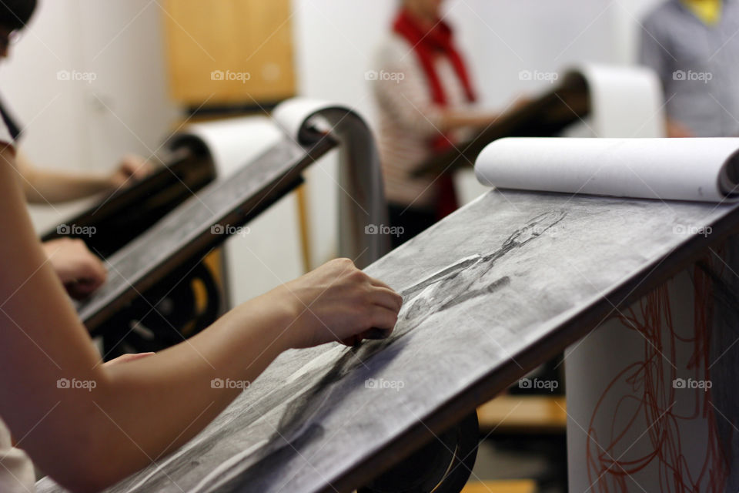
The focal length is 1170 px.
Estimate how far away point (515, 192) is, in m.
2.239
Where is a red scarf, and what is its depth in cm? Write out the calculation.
Pixel: (438, 95)
Opposite edges: (407, 10), (453, 210)
Size in the image = √((453 − 407)² + (210 − 10)²) = 205 px
Physical size ≈ 75.0 cm
Distance from the camera = focal length × physical size / size in the image = 1170 × 75.0 / 205 = 428.0 cm
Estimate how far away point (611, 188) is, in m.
2.046
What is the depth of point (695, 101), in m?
4.128
